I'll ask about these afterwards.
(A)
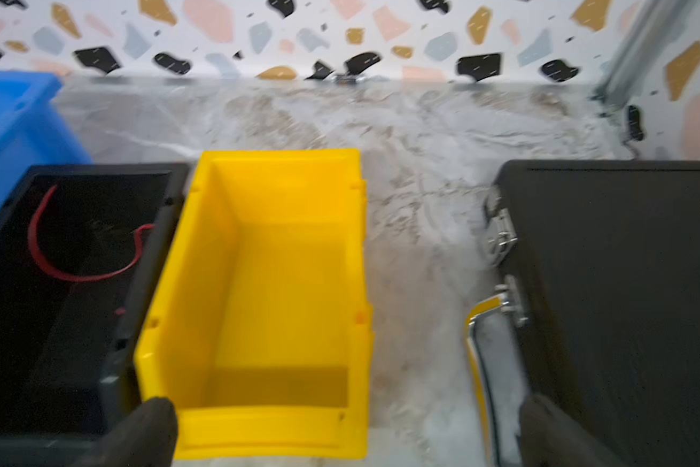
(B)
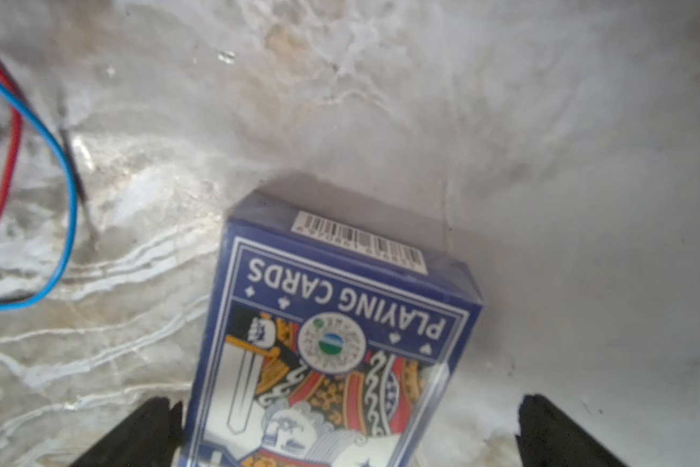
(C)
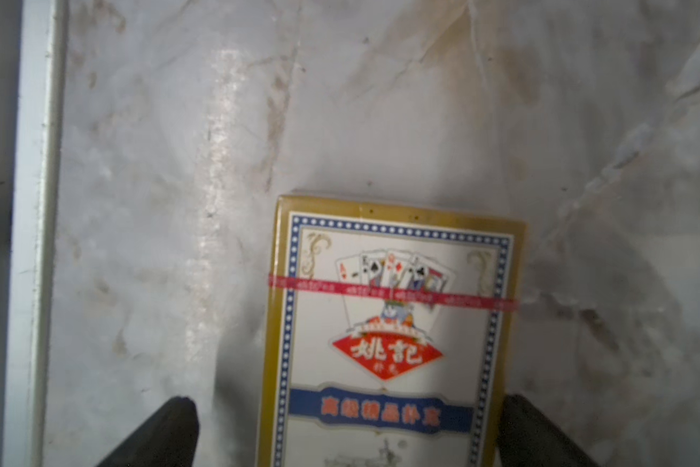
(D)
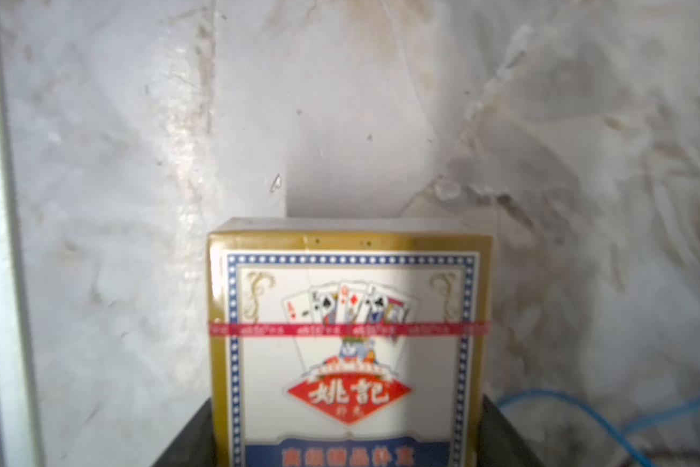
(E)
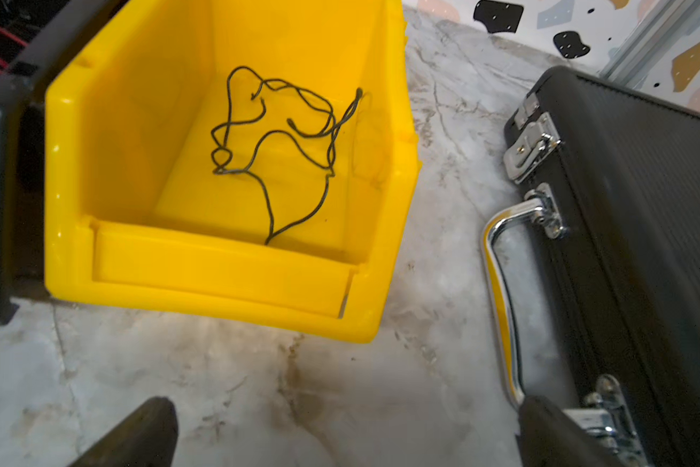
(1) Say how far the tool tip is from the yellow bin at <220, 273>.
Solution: 6.5 cm
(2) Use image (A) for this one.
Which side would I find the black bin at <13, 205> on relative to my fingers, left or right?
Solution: Left
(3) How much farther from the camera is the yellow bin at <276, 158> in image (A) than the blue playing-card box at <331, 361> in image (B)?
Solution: 18.0 cm
